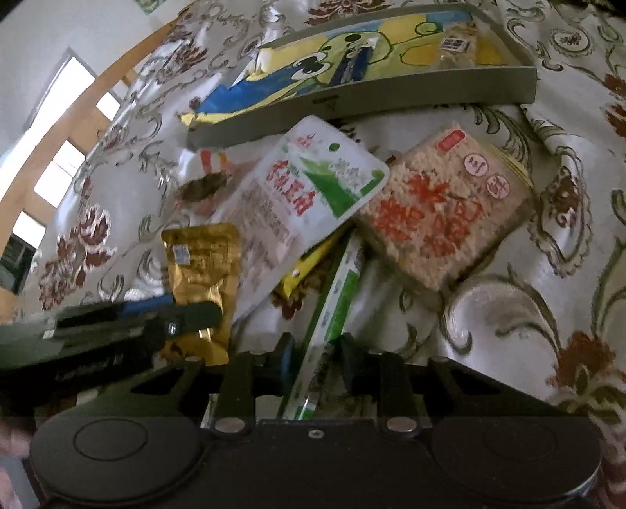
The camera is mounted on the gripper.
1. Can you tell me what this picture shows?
A black gripper is held over a patterned, silvery cloth scattered with several packaged items, with a grey-rimmed tray with a cartoon design behind them.
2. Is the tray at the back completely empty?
No, there are small items in it.
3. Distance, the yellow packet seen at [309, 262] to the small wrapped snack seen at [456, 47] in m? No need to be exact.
0.23 metres
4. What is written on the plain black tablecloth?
It isn't plain black; it's silvery with a floral pattern.
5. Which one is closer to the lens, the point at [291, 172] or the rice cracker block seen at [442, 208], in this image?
the rice cracker block seen at [442, 208]
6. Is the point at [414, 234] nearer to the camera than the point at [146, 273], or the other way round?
the point at [414, 234]
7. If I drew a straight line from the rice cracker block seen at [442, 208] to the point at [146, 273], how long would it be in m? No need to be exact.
0.22 metres
